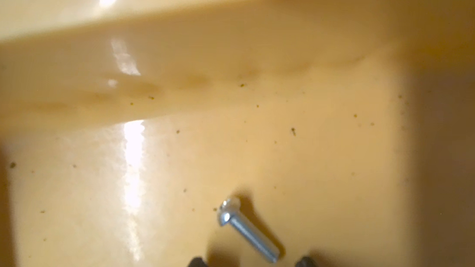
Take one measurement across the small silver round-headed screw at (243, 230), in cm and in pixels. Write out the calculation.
Actual size ~ 2.4 cm
Endpoints: (222, 203), (269, 262)
Apparent size = sqrt((269 - 222)**2 + (262 - 203)**2) = 75 px
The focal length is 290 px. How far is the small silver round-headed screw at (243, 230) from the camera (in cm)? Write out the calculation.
Distance = focal length * actual size / apparent size = 290 * 2.4 / 75 = 9.3 cm
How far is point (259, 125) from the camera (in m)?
0.096
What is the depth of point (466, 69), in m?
0.091
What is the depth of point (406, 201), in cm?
9.4
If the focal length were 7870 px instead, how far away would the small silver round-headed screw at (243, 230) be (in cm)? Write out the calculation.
Distance = focal length * actual size / apparent size = 7870 * 2.4 / 75 = 251.8 cm
